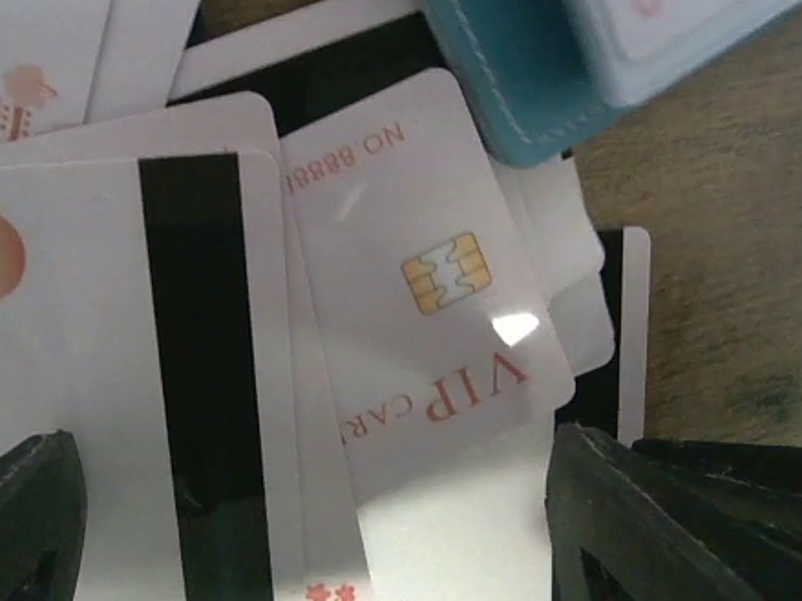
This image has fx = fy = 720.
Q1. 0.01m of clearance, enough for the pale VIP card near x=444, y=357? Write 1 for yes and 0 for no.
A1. 0

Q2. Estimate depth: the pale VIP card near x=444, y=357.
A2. 0.108m

